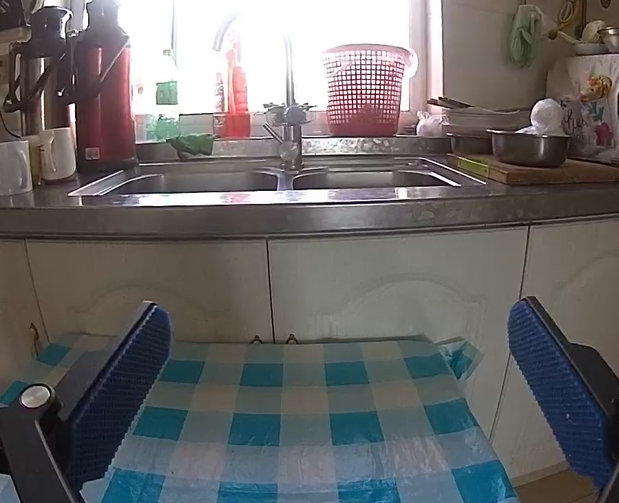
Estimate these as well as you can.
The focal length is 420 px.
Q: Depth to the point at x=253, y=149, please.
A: Roughly 105.8 centimetres.
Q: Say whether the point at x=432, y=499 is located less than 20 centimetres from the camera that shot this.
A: No.
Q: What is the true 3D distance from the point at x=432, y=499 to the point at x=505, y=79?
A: Roughly 106.5 centimetres.
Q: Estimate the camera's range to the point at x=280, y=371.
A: Roughly 56.2 centimetres.
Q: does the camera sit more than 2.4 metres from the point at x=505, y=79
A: No.
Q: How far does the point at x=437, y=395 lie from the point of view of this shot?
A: Roughly 49.3 centimetres.
